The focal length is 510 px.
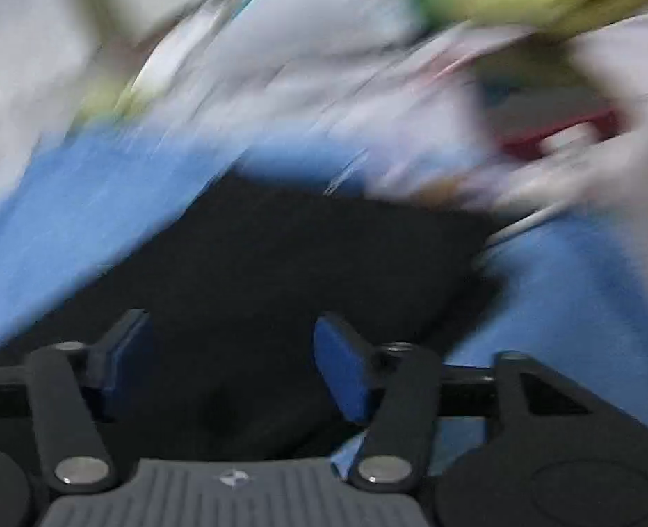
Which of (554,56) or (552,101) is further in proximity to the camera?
(554,56)

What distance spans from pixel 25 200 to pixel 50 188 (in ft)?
0.135

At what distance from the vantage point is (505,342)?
6.09 inches

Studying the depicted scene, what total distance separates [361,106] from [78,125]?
0.583 meters

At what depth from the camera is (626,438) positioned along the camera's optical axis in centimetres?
6.4

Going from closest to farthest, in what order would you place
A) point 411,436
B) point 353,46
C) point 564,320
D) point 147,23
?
point 411,436 → point 564,320 → point 353,46 → point 147,23

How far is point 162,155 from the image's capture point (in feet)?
1.516

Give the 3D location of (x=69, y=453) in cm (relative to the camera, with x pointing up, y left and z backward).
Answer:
(-2.6, 3.2, -5.9)

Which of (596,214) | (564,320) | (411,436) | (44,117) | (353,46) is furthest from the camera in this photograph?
(44,117)

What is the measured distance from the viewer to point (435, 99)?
31.4 cm

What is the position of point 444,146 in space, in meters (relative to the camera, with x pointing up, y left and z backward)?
(0.058, -0.063, -0.257)

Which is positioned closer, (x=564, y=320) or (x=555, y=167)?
(x=564, y=320)

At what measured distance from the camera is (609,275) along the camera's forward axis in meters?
0.169

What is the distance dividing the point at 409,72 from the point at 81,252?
0.283m

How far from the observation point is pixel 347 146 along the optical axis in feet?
0.921

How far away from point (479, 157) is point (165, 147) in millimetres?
349

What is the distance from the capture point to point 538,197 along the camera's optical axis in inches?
6.99

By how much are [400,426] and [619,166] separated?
17.4 centimetres

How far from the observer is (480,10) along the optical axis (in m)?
0.349

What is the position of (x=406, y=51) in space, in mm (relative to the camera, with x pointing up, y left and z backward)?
(175, -74, -409)

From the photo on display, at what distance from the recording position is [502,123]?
236 mm

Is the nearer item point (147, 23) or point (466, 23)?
point (466, 23)

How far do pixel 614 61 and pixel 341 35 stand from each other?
260 mm
